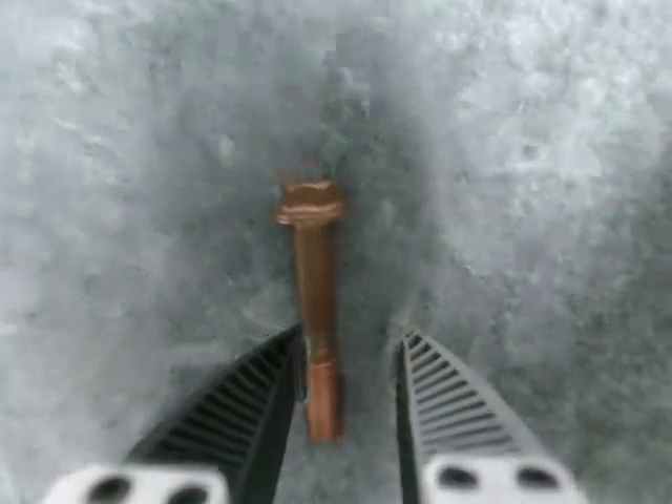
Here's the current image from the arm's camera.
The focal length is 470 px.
Looking at this photo, what's the depth of the spot at pixel <525, 376>? Reply in plain English.
It's 0.131 m away.
Compute the depth of the spot at pixel <306, 269> in camera coordinates. Reply in plain English.
0.121 m.
Which is the more faraway one, the spot at pixel <408, 30> or the spot at pixel <58, 48>? Reply in plain English.
That's the spot at pixel <58, 48>.
What's the 3D distance the spot at pixel <171, 93> to the spot at pixel <525, 376>? Reply in plain English.
Looks like 0.129 m.
